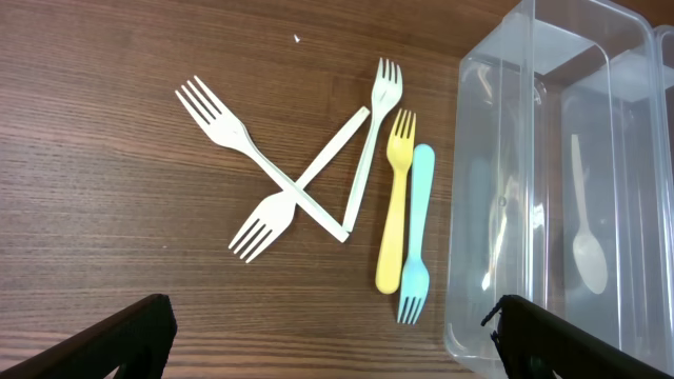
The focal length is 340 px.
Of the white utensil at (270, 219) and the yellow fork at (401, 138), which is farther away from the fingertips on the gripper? yellow fork
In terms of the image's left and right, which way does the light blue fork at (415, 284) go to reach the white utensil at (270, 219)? left
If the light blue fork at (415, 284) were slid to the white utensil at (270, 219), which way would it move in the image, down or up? up
